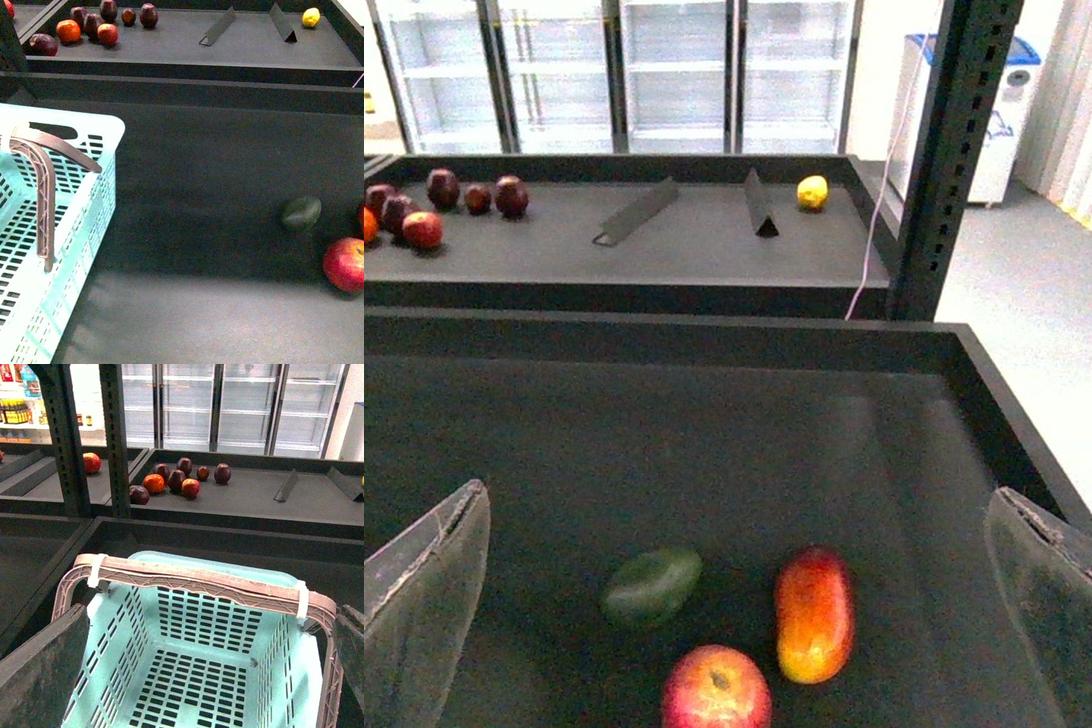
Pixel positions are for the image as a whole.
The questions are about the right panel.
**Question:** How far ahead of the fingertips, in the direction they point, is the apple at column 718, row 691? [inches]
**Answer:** 6.8 inches in the pointing direction.

